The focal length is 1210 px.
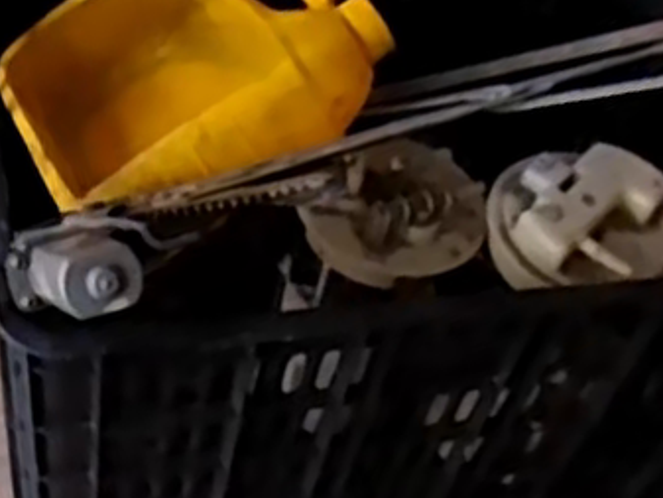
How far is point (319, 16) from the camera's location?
72.4 cm

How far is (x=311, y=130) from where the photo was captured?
0.721 m

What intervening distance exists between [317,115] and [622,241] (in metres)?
0.194

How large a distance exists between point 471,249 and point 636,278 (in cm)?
10.1

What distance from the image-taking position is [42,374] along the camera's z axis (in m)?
0.616

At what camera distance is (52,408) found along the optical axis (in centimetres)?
63.7

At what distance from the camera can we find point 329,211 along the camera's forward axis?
29.58 inches

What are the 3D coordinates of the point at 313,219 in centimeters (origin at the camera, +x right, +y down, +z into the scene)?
(-1.1, -1.8, 74.9)

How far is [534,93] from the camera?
2.424ft

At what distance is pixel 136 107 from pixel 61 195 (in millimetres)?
152

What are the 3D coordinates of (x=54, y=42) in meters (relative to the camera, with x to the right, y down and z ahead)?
(-0.192, -0.143, 0.827)

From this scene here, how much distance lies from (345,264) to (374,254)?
2.3cm

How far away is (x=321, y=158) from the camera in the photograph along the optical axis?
691 mm

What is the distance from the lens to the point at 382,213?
0.731m

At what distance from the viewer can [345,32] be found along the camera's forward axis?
723 millimetres

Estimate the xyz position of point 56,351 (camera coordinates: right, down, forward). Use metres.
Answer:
(-0.137, 0.051, 0.589)
